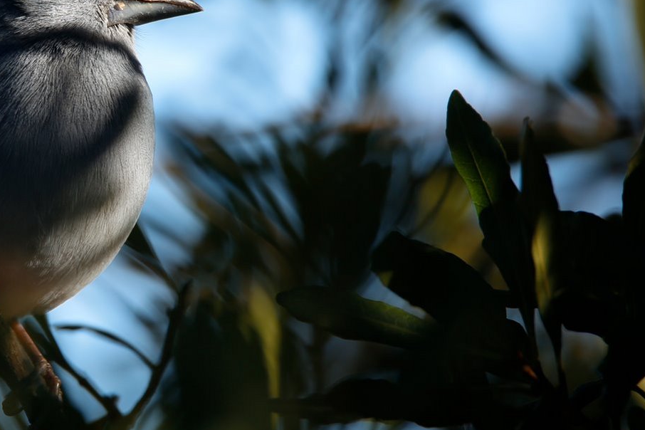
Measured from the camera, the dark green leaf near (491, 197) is 314 mm away.
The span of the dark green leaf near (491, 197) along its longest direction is 55 mm.
